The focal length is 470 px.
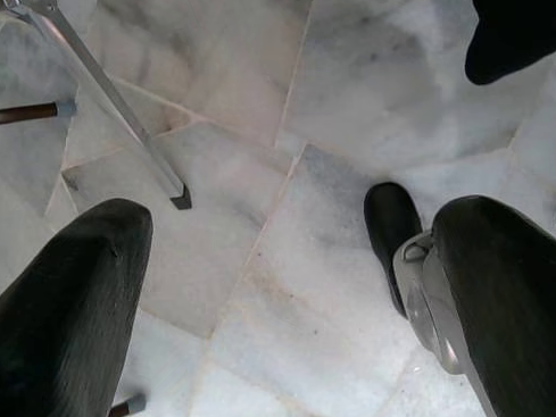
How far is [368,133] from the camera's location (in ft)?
2.063

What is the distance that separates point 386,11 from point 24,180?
0.582 metres

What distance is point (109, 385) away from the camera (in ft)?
0.259

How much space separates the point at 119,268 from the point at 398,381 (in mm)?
660

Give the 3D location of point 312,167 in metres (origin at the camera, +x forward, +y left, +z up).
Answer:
(0.642, -0.048, 0.057)

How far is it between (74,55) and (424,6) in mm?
447

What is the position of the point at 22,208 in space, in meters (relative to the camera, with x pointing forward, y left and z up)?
(0.696, 0.395, 0.000)

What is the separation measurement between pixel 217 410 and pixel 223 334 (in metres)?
0.122

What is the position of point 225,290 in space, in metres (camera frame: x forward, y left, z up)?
(0.677, 0.076, -0.120)

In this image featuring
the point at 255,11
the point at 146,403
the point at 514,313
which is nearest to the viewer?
the point at 514,313

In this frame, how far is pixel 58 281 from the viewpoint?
0.066 m

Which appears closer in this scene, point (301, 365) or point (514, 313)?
point (514, 313)

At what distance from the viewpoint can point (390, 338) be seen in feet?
2.156

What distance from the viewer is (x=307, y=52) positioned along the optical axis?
0.624 metres

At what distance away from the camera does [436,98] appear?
61.4cm

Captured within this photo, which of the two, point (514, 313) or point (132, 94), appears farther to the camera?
point (132, 94)

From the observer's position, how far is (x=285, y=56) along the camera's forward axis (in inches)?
24.71

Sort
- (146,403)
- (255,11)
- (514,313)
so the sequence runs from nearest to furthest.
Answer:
(514,313), (255,11), (146,403)

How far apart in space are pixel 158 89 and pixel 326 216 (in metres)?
0.302

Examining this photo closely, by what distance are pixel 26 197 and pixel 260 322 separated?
0.406 meters

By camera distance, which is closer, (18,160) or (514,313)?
(514,313)

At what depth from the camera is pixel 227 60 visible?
636 millimetres

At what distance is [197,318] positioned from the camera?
687mm
